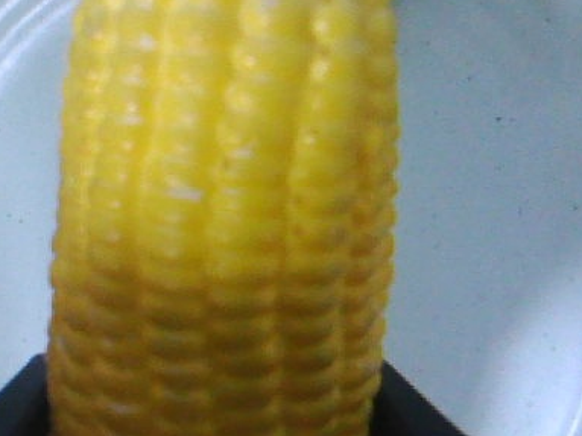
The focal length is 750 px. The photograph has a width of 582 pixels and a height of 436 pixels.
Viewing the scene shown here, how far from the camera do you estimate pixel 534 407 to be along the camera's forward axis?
0.493 ft

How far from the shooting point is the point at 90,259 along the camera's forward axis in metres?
0.09

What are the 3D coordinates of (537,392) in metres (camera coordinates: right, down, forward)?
(0.046, 0.033, 0.150)

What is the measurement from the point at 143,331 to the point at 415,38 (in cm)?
8.4

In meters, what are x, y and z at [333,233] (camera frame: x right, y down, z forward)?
(0.005, 0.002, 0.090)

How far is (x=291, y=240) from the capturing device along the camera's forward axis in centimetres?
8.8

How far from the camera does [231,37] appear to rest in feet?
0.28

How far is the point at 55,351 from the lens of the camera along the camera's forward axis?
9.5 centimetres

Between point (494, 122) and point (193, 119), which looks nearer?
point (193, 119)

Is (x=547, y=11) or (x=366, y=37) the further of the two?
(x=547, y=11)

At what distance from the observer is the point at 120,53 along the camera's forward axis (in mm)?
86

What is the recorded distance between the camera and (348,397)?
98mm

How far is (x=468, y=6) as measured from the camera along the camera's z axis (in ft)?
0.45

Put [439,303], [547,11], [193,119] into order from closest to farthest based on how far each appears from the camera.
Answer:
1. [193,119]
2. [547,11]
3. [439,303]

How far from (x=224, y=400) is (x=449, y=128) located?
78 mm

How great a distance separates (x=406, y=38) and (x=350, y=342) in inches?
2.75

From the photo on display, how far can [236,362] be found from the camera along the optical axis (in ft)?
0.29

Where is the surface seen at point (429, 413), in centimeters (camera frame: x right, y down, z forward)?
(1.8, 2.5, 10.0)

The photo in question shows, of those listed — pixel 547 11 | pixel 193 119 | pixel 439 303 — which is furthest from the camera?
pixel 439 303

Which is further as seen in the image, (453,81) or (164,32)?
(453,81)

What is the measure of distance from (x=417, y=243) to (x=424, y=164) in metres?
0.02

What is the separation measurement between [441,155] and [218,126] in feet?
0.24

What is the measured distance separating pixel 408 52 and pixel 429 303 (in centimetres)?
4.9
